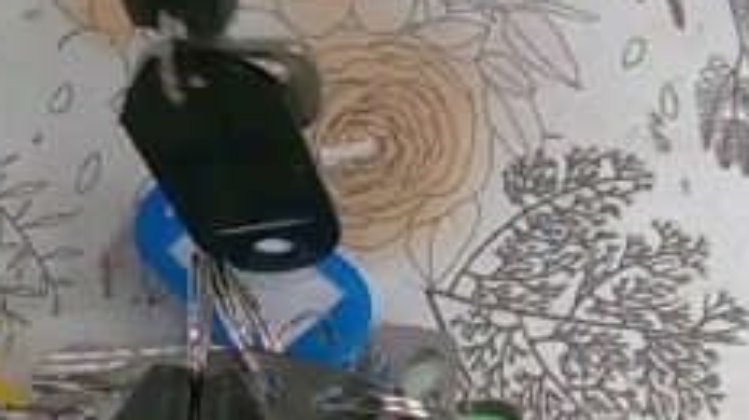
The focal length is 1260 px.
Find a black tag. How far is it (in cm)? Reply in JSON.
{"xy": [224, 150], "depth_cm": 15.5}
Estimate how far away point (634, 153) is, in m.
0.199
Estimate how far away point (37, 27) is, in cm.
22.9
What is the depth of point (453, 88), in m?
0.209
